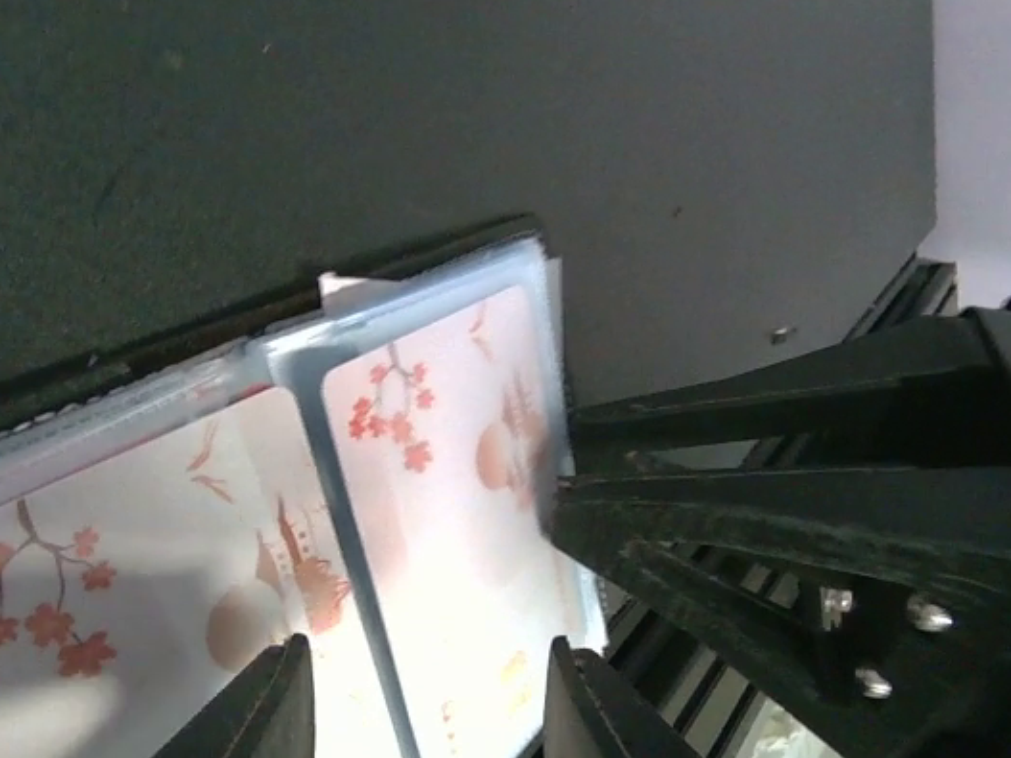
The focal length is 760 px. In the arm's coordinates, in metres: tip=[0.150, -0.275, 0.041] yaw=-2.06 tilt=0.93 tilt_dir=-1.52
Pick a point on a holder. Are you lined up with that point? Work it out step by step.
Holder: at (357, 574)
Spot straight below the gripper: (307, 645)
Offset right in the picture ≈ 0.009 m
Offset up in the picture ≈ 0.008 m
Picture right, in the arm's axes = (cos(yaw), sin(yaw)) = (cos(-2.06), sin(-2.06)) = (-0.470, -0.883)
Picture up, in the arm's axes = (-sin(yaw), cos(yaw)) = (0.883, -0.470)
Move = offset right * picture right + offset up * picture up = 0.009 * (-0.470, -0.883) + 0.008 * (0.883, -0.470) = (0.003, -0.012) m
Target = tip + move = (0.150, -0.275) + (0.003, -0.012) = (0.153, -0.287) m
Length of the move = sqrt(0.003^2 + (-0.012)^2) = 0.012 m
Lined up (within 0.02 m)? 0.012 < 0.02, so yes
